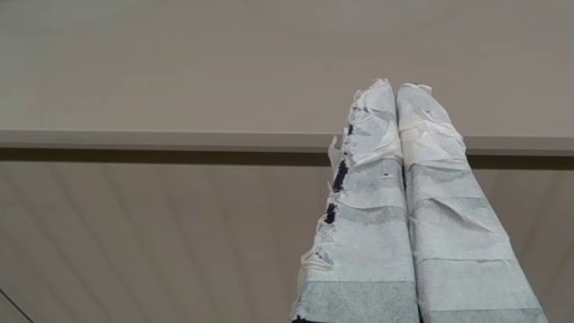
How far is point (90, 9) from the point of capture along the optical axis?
0.513m

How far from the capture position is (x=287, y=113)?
39.1 centimetres

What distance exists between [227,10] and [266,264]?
247mm

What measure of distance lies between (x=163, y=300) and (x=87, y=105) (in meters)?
0.258

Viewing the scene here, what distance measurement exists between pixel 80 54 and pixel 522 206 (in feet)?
1.313

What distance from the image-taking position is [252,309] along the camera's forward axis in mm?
581

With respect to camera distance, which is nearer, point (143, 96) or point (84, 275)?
point (143, 96)

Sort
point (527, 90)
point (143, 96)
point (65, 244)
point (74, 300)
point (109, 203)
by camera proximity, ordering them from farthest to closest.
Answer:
1. point (74, 300)
2. point (65, 244)
3. point (109, 203)
4. point (143, 96)
5. point (527, 90)

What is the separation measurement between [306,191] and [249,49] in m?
0.137

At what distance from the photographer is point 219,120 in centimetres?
39.2

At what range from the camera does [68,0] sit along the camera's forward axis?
52.8 cm

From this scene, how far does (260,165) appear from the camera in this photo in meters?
0.399

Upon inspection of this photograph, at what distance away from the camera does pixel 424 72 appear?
0.409m

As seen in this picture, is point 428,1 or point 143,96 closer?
point 143,96

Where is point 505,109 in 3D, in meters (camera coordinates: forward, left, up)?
(0.373, -0.168, 0.040)

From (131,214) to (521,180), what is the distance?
33.1 cm

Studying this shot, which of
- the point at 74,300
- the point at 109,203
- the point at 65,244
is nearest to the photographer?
the point at 109,203

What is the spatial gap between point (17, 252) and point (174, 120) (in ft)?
0.854

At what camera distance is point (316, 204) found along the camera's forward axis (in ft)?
1.401

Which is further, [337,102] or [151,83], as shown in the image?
[151,83]

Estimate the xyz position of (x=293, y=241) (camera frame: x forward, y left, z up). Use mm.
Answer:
(471, -8, -72)

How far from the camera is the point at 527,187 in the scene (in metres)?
0.387

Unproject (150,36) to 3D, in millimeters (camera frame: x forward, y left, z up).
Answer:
(475, 121, 114)
